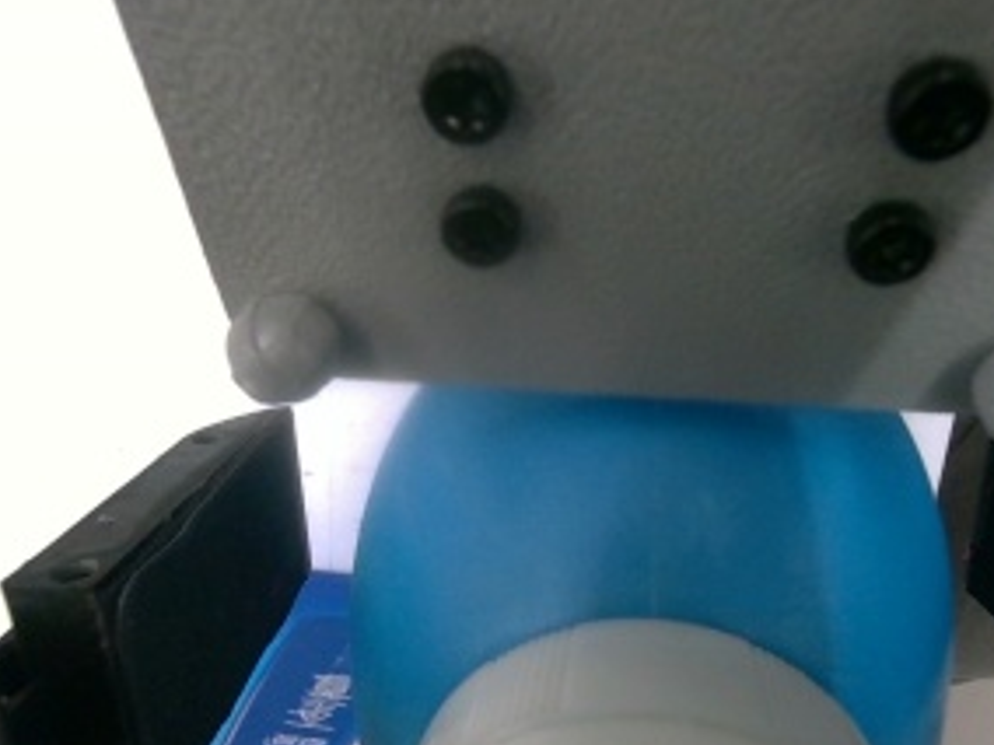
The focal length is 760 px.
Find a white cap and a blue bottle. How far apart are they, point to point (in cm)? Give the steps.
White cap: pixel (635, 715), depth ≈ 5.8 cm
Blue bottle: pixel (729, 519), depth ≈ 7.3 cm
Difference across the image ≈ 1.6 cm
Depth difference = 7.3 - 5.8 = 1.5 cm
Distance = sqrt(difference across the image^2 + depth difference^2) = sqrt(1.6^2 + 1.5^2) = 2.2 cm
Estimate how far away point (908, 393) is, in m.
0.06
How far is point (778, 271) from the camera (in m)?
0.06
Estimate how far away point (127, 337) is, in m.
0.38
